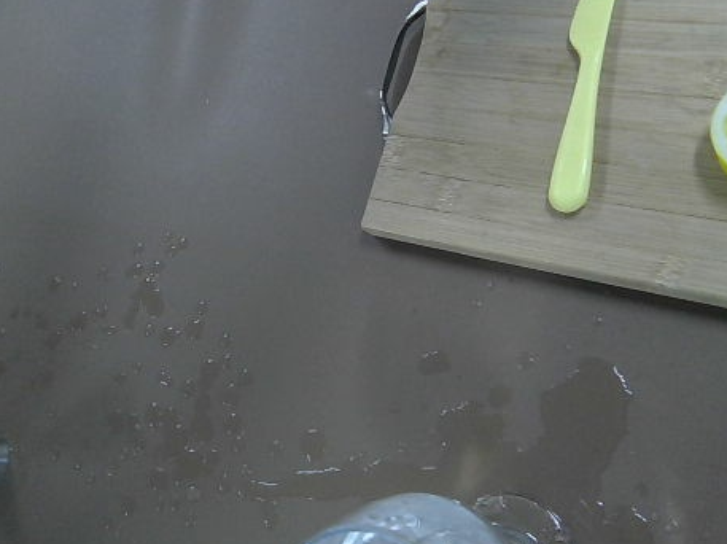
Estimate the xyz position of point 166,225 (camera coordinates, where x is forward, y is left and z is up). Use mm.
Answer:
(558, 149, 36)

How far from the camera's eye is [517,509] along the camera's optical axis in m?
0.40

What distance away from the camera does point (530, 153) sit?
1.413ft

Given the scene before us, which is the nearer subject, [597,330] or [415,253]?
[597,330]

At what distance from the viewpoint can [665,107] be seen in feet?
1.32

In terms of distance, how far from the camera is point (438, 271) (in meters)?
0.46

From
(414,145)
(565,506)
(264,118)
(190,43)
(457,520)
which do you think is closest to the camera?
(457,520)

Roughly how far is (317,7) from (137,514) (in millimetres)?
384

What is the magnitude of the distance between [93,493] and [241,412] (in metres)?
0.13

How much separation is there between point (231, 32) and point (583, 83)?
29.0 cm

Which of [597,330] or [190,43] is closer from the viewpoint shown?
[597,330]

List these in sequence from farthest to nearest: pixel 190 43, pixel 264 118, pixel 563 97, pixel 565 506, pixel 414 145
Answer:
1. pixel 190 43
2. pixel 264 118
3. pixel 414 145
4. pixel 563 97
5. pixel 565 506

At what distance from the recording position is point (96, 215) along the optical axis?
1.939ft

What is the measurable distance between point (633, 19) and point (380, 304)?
22.7 centimetres

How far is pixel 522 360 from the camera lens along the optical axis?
421mm

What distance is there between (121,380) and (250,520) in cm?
14.8

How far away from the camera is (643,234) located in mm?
393

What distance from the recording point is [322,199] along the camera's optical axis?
1.656 feet

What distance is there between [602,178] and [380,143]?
0.15 metres

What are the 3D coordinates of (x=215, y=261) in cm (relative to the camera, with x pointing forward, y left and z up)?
(53.0, 10.6, 0.8)

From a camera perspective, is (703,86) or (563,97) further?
(563,97)

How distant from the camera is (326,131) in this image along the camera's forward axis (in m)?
0.52

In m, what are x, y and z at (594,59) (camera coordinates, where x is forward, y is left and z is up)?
(0.421, -0.133, 0.123)
